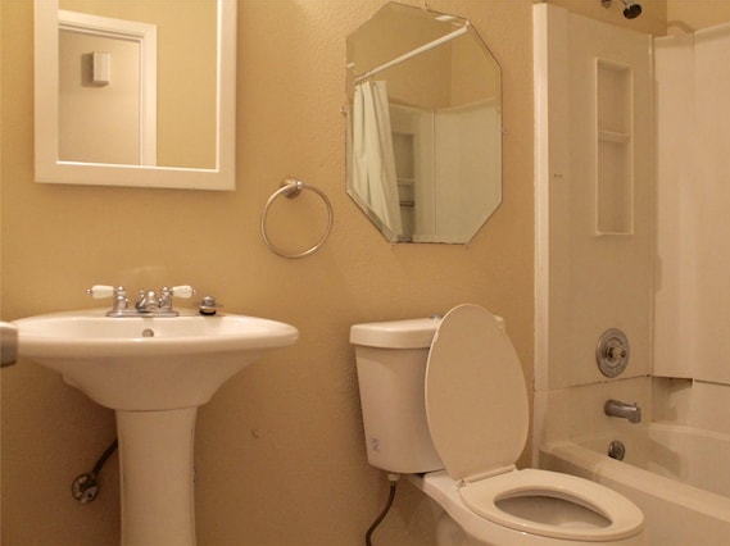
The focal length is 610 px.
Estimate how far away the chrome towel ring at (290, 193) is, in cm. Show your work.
Edges: (296, 178), (296, 259)
True span ≈ 21.3 cm
Span in pixels = 259 − 178 = 81 px
Depth = focal length × true span ÷ span in pixels = 610 × 21.3 ÷ 81 = 160.4 cm
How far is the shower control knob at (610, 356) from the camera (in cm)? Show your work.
Edges: (612, 328), (612, 378)
True span ≈ 17.8 cm
Span in pixels = 378 − 328 = 50 px
Depth = focal length × true span ÷ span in pixels = 610 × 17.8 ÷ 50 = 217.2 cm
